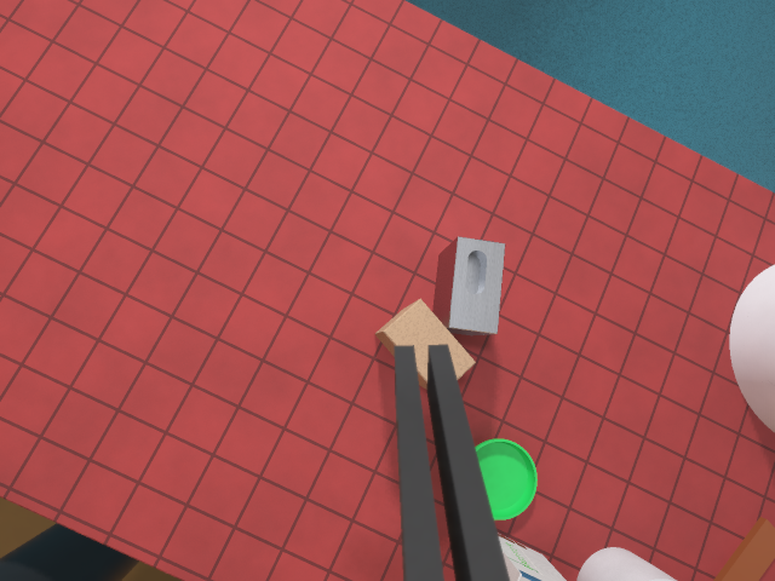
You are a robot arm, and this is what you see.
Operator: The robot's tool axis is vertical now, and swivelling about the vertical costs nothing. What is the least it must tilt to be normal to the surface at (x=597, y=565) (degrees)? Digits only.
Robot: 85
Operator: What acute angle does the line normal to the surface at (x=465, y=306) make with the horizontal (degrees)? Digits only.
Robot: 90
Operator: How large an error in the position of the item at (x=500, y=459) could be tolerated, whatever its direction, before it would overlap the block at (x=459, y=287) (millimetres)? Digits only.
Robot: 82
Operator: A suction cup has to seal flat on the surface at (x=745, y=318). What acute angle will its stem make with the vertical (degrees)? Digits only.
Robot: 88
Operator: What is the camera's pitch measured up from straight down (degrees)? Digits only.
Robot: 9
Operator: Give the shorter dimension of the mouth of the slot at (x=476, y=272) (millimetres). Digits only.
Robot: 14
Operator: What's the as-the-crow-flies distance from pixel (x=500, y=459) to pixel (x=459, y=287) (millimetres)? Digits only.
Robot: 151
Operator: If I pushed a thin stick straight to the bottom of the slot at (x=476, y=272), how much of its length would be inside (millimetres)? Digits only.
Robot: 14
